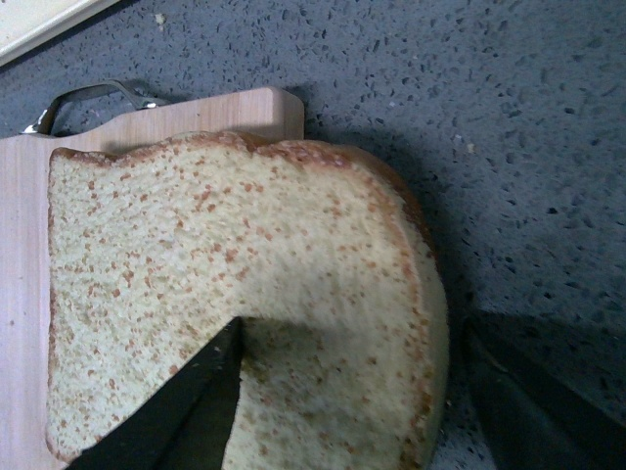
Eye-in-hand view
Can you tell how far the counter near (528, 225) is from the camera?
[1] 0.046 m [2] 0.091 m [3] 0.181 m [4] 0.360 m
2

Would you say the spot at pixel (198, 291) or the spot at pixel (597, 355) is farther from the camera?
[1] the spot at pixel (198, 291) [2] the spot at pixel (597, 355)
1

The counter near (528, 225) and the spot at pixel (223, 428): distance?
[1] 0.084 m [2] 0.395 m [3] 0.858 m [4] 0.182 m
1

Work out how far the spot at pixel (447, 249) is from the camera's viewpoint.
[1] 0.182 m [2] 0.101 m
2

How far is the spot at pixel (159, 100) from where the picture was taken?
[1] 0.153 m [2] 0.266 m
1

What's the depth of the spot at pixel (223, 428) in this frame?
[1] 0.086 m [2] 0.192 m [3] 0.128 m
1

